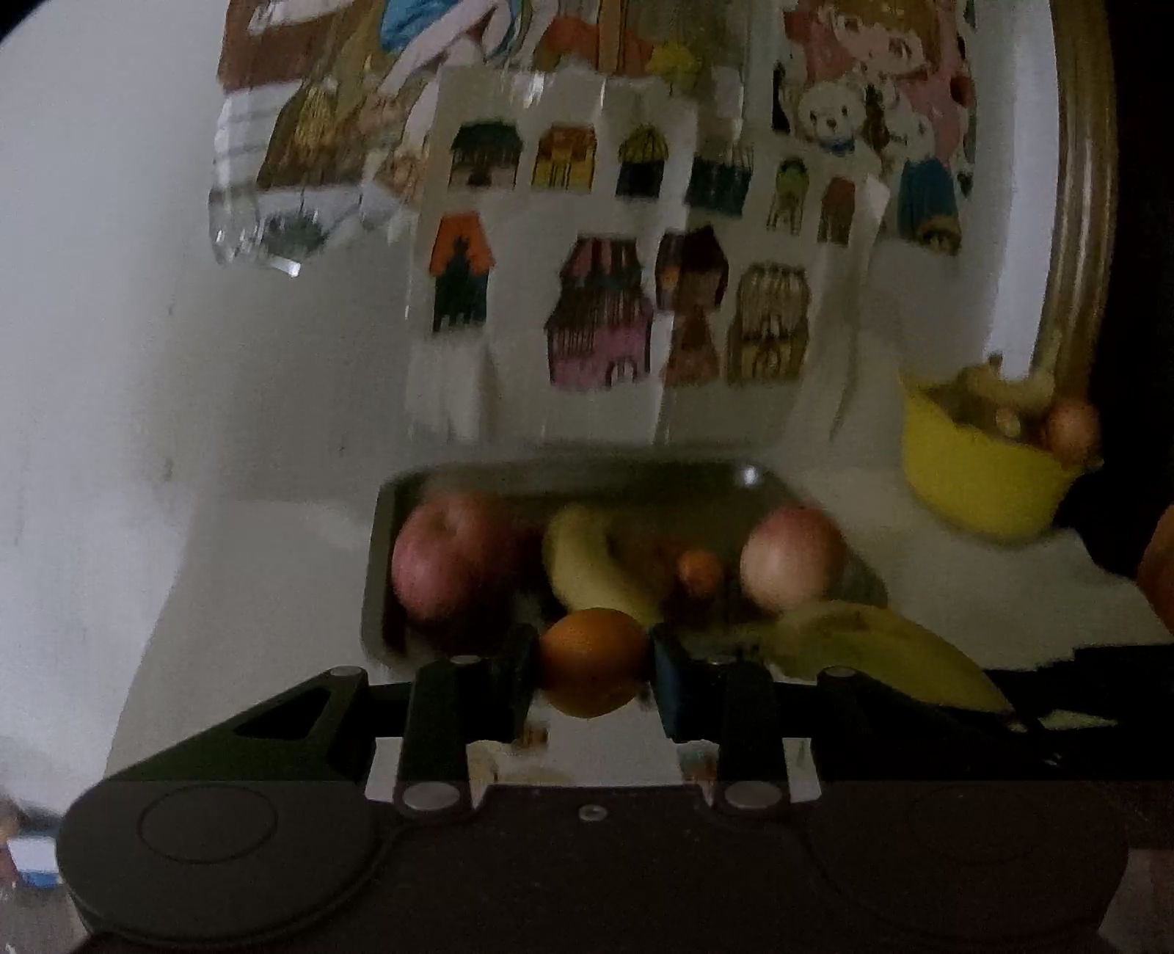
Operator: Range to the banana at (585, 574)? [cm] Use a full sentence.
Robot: The camera sees the banana at (585, 574) at a depth of 27.0 centimetres.
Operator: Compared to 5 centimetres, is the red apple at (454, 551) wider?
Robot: Yes.
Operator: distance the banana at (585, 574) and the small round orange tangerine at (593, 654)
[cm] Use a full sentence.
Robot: A straight line from the banana at (585, 574) to the small round orange tangerine at (593, 654) would be 12.8 centimetres long.
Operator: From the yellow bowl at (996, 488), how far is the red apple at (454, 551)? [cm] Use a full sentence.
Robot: Measured in 3D, the distance from the yellow bowl at (996, 488) to the red apple at (454, 551) is 40.3 centimetres.
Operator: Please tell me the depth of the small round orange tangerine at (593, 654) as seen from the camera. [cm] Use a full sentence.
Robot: The small round orange tangerine at (593, 654) has a depth from the camera of 14.2 centimetres.
